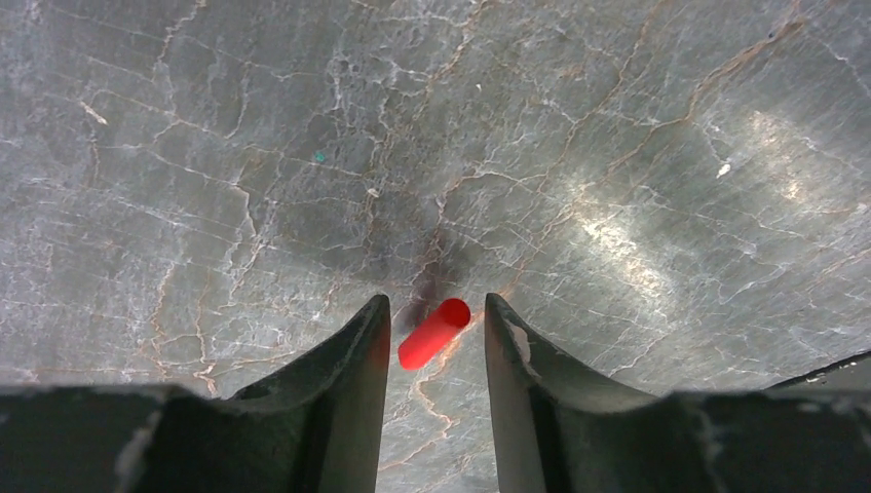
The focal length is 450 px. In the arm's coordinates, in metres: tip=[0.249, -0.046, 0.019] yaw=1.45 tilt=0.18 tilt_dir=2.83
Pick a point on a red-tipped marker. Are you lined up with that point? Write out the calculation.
Red-tipped marker: pixel (446, 323)
Spot straight below the gripper: (435, 278)
Offset right in the image ≈ 0.003 m
Offset up in the image ≈ -0.010 m
Image right, in the arm's axes = (cos(yaw), sin(yaw)) = (cos(1.45), sin(1.45)) = (0.121, 0.993)
Image up, in the arm's axes = (-sin(yaw), cos(yaw)) = (-0.993, 0.121)
Move = offset right × image right + offset up × image up = 0.003 × (0.121, 0.993) + (-0.010) × (-0.993, 0.121) = (0.010, 0.002) m
Target = tip + move = (0.249, -0.046) + (0.010, 0.002) = (0.259, -0.044) m
Length of the move = √(0.010² + 0.002²) = 0.010 m
Lined up (within 0.02 m)? 0.010 < 0.02, so yes
